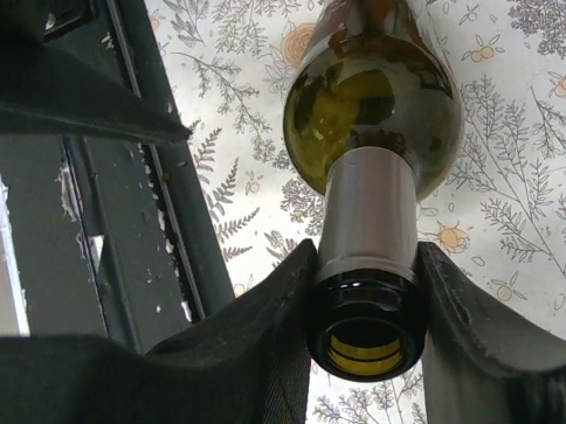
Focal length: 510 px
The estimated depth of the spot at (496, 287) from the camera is 30.6 cm.
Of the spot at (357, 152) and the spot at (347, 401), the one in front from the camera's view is the spot at (357, 152).
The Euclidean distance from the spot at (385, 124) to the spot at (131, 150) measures 29.1 cm.
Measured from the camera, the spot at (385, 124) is 16.8 cm away.
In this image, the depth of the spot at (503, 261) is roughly 30.7 cm.
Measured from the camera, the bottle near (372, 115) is 16.9 cm away.
